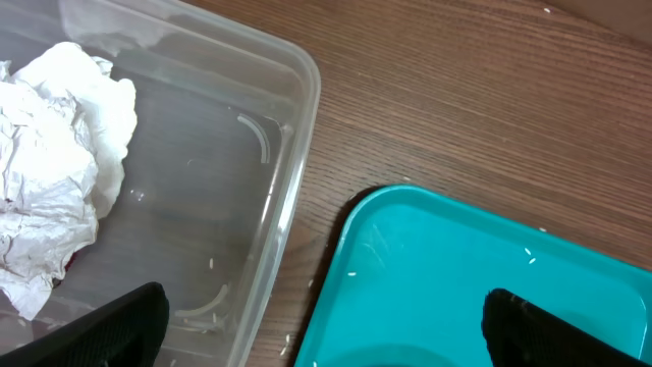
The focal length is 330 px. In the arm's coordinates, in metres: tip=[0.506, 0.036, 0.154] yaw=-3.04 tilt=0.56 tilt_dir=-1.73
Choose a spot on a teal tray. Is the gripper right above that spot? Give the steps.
Teal tray: at (429, 251)
Where the gripper would land: (292, 246)
Offset right in the image ~ 0.107 m
Offset up in the image ~ -0.004 m
Image right, in the arm's axes = (cos(yaw), sin(yaw)) = (cos(-3.04), sin(-3.04)) = (-0.995, -0.101)
Image up, in the arm's axes = (-sin(yaw), cos(yaw)) = (0.101, -0.995)
Move = offset right * image right + offset up * image up = 0.107 * (-0.995, -0.101) + (-0.004) * (0.101, -0.995) = (-0.107, -0.007) m
Target = tip + move = (0.506, 0.036) + (-0.107, -0.007) = (0.399, 0.029) m
Distance to move = sqrt((-0.107)**2 + (-0.007)**2) = 0.107 m
Lined up (within 0.02 m)? 0.107 >= 0.02, so no
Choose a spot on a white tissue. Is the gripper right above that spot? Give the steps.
White tissue: at (66, 107)
Where the gripper would land: (292, 246)
Offset right in the image ~ -0.132 m
Offset up in the image ~ 0.083 m
Image right, in the arm's axes = (cos(yaw), sin(yaw)) = (cos(-3.04), sin(-3.04)) = (-0.995, -0.101)
Image up, in the arm's axes = (-sin(yaw), cos(yaw)) = (0.101, -0.995)
Move = offset right * image right + offset up * image up = -0.132 * (-0.995, -0.101) + 0.083 * (0.101, -0.995) = (0.140, -0.069) m
Target = tip + move = (0.506, 0.036) + (0.140, -0.069) = (0.646, -0.033) m
Distance to move = sqrt(0.140**2 + (-0.069)**2) = 0.156 m
Lined up (within 0.02 m)? 0.156 >= 0.02, so no
